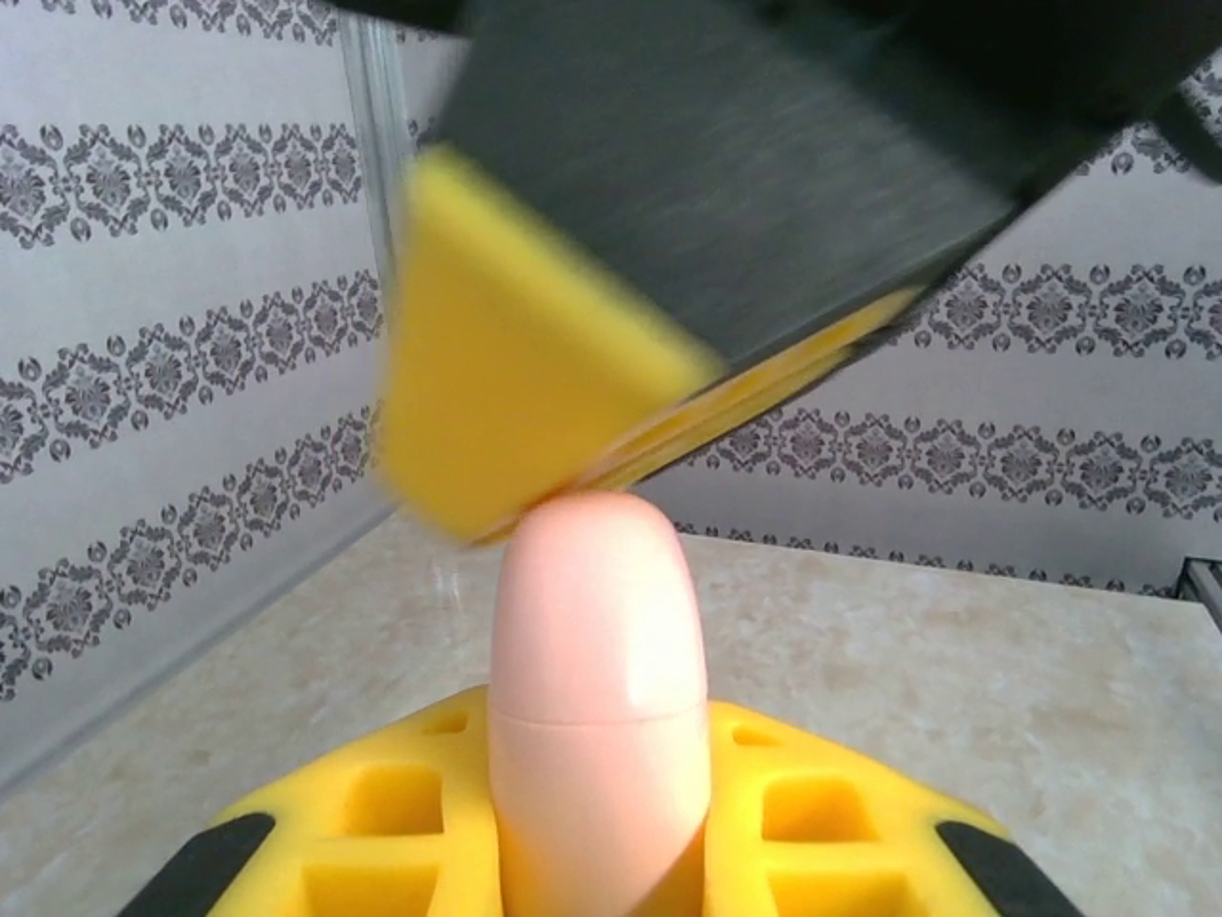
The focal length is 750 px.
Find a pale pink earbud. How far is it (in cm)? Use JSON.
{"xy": [600, 688], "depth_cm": 6.4}
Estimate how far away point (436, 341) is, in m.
0.074
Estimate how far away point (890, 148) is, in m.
0.069
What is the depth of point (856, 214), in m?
0.067
